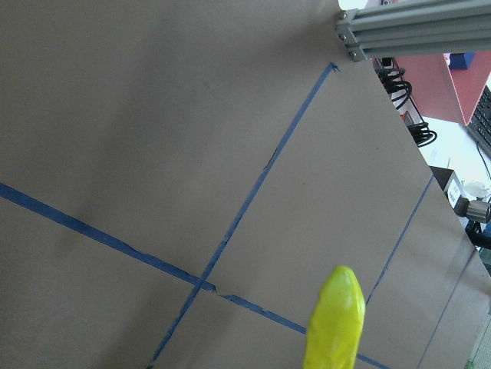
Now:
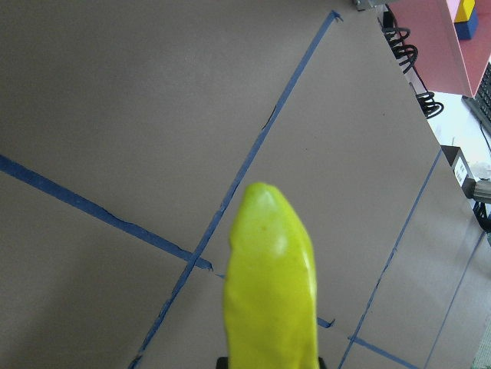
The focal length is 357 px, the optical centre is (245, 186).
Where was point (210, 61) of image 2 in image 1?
[219, 115]
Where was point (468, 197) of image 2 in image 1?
[461, 215]
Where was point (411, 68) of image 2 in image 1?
[408, 100]
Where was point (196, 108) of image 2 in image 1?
[205, 156]
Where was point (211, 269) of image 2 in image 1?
[215, 291]
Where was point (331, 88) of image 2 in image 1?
[327, 129]
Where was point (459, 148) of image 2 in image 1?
[452, 172]
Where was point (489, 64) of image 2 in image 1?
[486, 88]
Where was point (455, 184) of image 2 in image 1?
[447, 206]
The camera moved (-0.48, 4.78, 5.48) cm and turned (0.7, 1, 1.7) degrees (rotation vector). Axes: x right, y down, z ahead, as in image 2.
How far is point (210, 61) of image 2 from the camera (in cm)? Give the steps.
Same point in image 1: (219, 115)
Lens distortion: small
Without the rotation = (219, 115) rotated by (-0.7, -1, -1.7) degrees = (211, 120)
Parallax in y = 120 − 61 = 59 px
Pixels from centre = 120 − 186 = -66 px
Depth = (focal length × move down − pixels from centre × move ahead) / parallax = (357 × 4.78 − (-66) × 5.48) / 59 = (1706.46 − (-361.68)) / 59 = 2068.14 / 59 = 35.1 cm
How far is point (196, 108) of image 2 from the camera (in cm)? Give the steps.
Same point in image 1: (205, 156)
Lens distortion: small
Without the rotation = (205, 156) rotated by (-0.7, -1, -1.7) degrees = (198, 162)
Parallax in y = 162 − 108 = 54 px
Pixels from centre = 162 − 186 = -24 px
Depth = (focal length × move down − pixels from centre × move ahead) / parallax = (357 × 4.78 − (-24) × 5.48) / 54 = (1706.46 − (-131.52)) / 54 = 1837.98 / 54 = 34.0 cm
